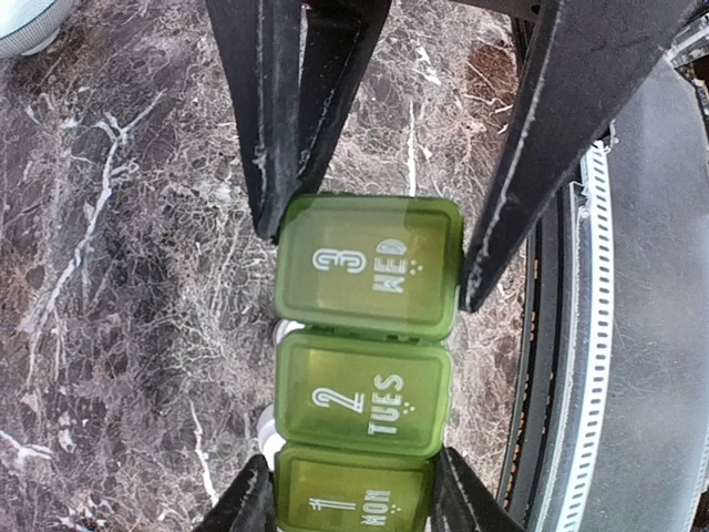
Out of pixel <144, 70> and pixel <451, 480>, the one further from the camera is pixel <144, 70>.
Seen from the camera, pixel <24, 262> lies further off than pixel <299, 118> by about 4.2 in.
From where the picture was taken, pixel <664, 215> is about 14.7 in away.
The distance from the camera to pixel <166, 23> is 9.7 in.
